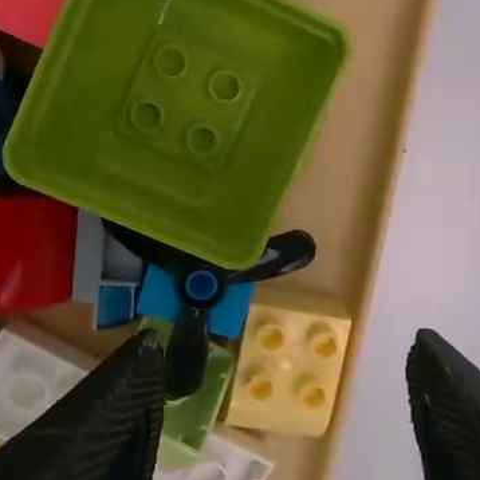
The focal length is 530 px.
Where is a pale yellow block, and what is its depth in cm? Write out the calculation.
Location: (291, 360)
Edge pixels: (272, 432), (308, 296)
Size in the image = sqrt((308 - 272)^2 + (432 - 296)^2) = 141 px
True size: about 4.4 cm
Distance = focal length * true size / size in the image = 530 * 4.4 / 141 = 16.5 cm
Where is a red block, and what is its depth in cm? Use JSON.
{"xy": [7, 254], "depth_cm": 14.1}
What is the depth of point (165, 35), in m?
0.140
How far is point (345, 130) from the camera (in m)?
0.174
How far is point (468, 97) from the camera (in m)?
0.178
